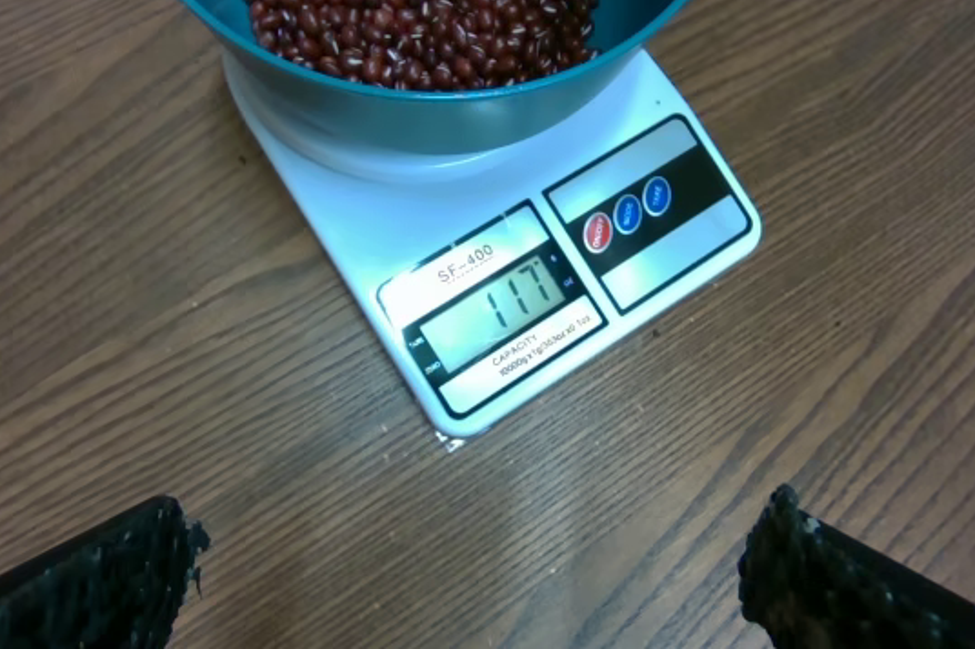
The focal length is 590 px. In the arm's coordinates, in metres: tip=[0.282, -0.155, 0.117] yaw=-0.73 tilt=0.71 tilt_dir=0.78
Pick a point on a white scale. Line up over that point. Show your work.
White scale: pixel (512, 249)
Where the gripper would land: (457, 501)
Gap right in the image ~ 0.017 m
Gap up in the image ~ 0.090 m
Image right, in the arm's axes = (cos(yaw), sin(yaw)) = (cos(-0.73), sin(-0.73)) = (0.745, -0.667)
Image up, in the arm's axes = (-sin(yaw), cos(yaw)) = (0.667, 0.745)
Move = gap right * image right + gap up * image up = 0.017 * (0.745, -0.667) + 0.090 * (0.667, 0.745) = (0.073, 0.056) m
Target = tip + move = (0.282, -0.155) + (0.073, 0.056) = (0.355, -0.099) m
Distance to move = sqrt(0.073**2 + 0.056**2) = 0.092 m
Lined up to begin with (within 0.02 m)? 0.092 >= 0.02, so no
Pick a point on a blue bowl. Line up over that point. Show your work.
Blue bowl: pixel (428, 122)
Where the gripper would land: (457, 501)
Gap right in the image ~ -0.012 m
Gap up in the image ~ 0.099 m
Image right, in the arm's axes = (cos(yaw), sin(yaw)) = (cos(-0.73), sin(-0.73)) = (0.745, -0.667)
Image up, in the arm's axes = (-sin(yaw), cos(yaw)) = (0.667, 0.745)
Move = gap right * image right + gap up * image up = -0.012 * (0.745, -0.667) + 0.099 * (0.667, 0.745) = (0.057, 0.082) m
Target = tip + move = (0.282, -0.155) + (0.057, 0.082) = (0.339, -0.073) m
Distance to move = sqrt(0.057**2 + 0.082**2) = 0.100 m
Lined up to begin with (within 0.02 m)? 0.100 >= 0.02, so no
